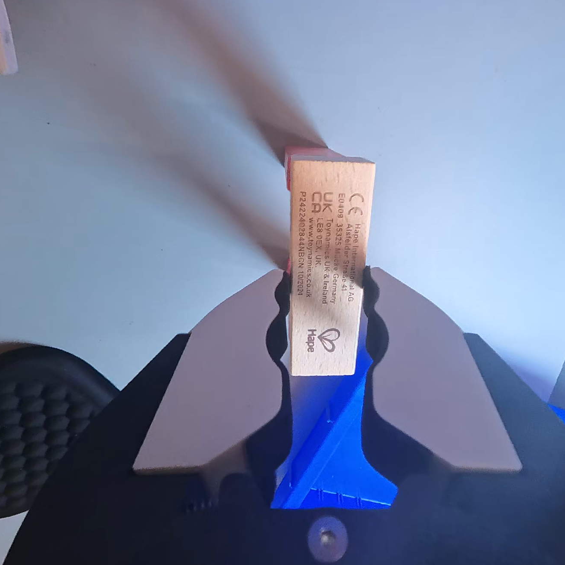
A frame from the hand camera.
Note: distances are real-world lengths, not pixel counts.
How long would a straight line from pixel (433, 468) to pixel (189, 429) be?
47 mm
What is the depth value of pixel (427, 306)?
99 mm
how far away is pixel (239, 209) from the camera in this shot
246 mm
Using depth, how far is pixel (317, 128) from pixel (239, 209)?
74 mm
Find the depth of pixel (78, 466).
67 mm
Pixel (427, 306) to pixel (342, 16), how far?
190 mm
